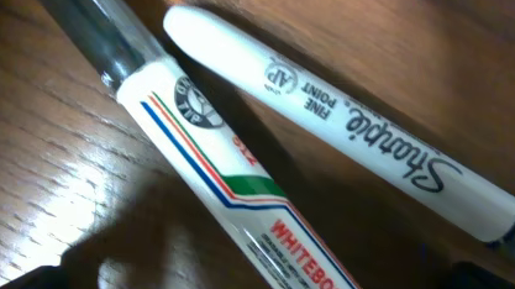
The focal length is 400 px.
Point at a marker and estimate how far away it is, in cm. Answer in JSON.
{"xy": [499, 219], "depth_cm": 8.5}
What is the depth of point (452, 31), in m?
0.093
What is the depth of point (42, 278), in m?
0.085
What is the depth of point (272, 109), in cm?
9.5
